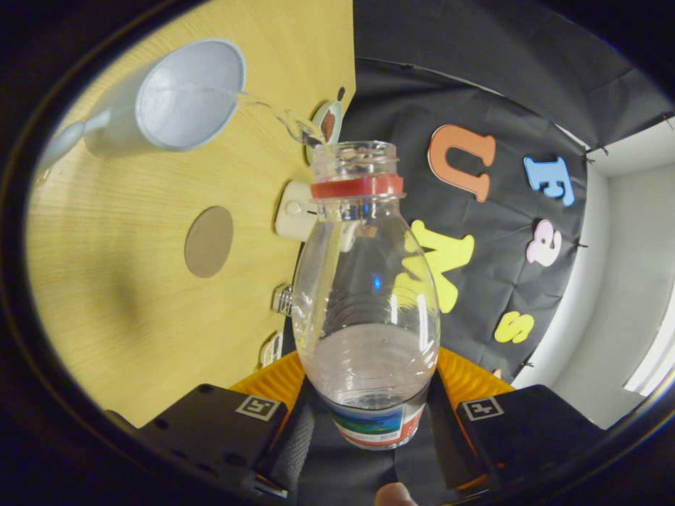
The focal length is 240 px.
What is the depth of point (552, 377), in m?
1.160
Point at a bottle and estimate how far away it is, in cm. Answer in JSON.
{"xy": [363, 298], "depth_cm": 8.1}
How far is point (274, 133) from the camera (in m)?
0.371
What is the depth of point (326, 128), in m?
0.544
